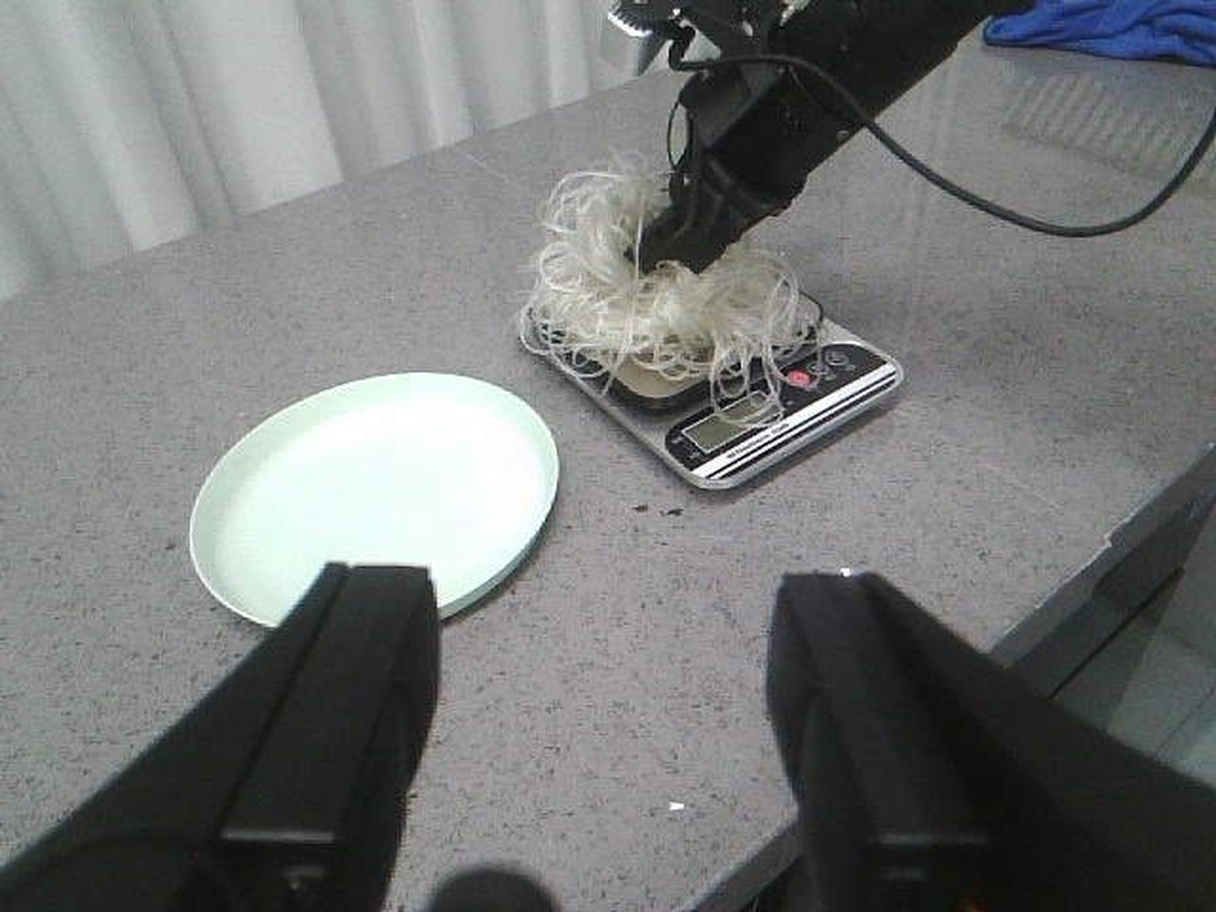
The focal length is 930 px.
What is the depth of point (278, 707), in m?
0.09
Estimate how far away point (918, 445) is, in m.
0.50
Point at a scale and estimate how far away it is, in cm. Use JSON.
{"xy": [779, 407], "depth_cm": 49.3}
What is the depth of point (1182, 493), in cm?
47.9
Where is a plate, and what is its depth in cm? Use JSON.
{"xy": [371, 494], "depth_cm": 48.8}
